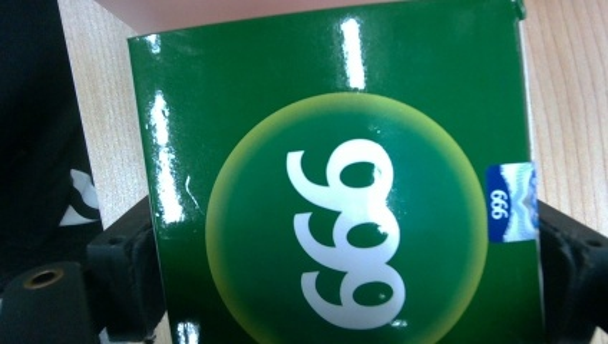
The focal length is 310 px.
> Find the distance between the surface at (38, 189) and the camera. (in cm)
21.3 cm
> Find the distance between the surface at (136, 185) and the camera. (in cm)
13.3 cm
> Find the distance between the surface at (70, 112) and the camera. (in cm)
19.2 cm
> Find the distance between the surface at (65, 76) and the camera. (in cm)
17.0 cm
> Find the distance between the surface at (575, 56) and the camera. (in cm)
13.6 cm
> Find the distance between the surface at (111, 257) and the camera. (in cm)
6.3 cm
